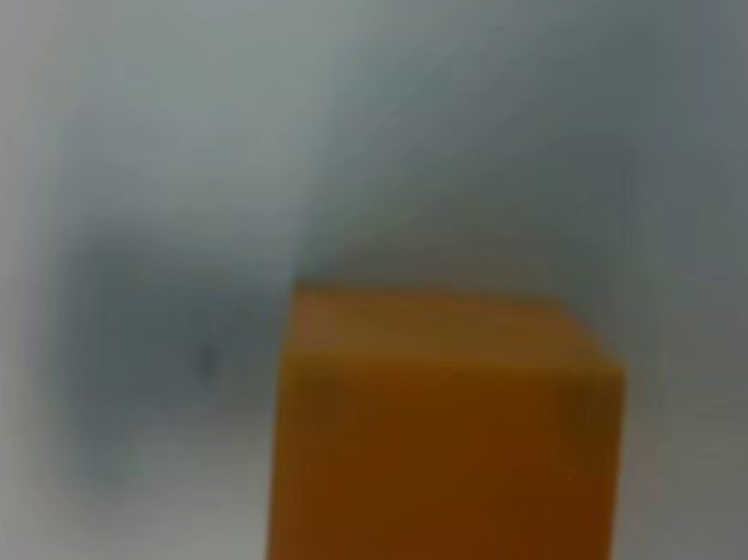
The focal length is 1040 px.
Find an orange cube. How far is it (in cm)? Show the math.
Pixel: (448, 431)
Endpoints: (275, 461), (615, 482)
Span in pixels = √((615 − 275)² + (482 − 461)²) = 341 px
Physical span ≈ 3.7 cm
Distance from the camera = focal length × physical span / span in pixels = 1040 × 3.7 / 341 = 11.3 cm
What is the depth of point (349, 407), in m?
0.113
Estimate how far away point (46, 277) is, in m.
0.156
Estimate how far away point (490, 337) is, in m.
0.130
